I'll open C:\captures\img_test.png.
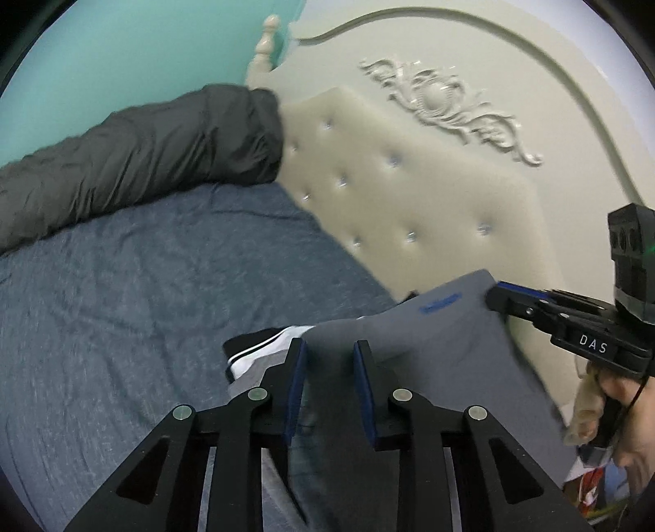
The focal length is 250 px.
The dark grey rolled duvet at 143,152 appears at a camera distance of 418 mm.
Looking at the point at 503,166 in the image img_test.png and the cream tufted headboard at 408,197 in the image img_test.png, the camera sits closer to the point at 503,166 in the image img_test.png.
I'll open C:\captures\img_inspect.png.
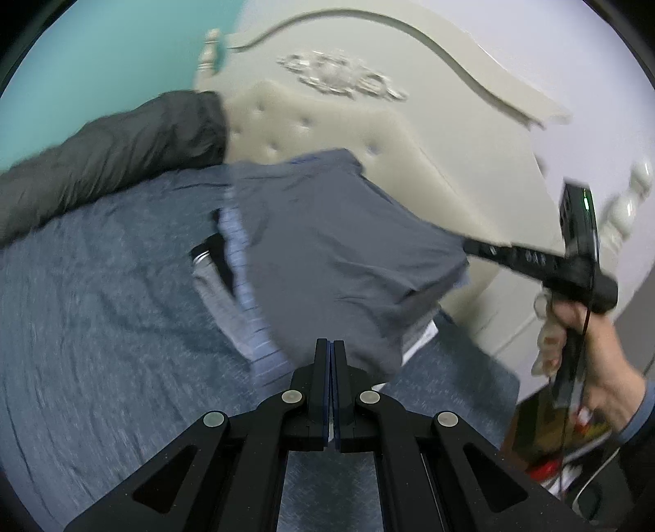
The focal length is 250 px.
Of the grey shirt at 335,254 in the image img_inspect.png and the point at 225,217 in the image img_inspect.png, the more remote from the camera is the point at 225,217 in the image img_inspect.png.
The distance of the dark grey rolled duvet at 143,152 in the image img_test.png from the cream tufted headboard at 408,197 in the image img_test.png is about 589 mm.
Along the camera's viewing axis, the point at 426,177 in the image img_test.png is 355 mm out.
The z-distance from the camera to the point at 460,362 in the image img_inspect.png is 412 mm.
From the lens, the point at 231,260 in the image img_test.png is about 464 mm away.
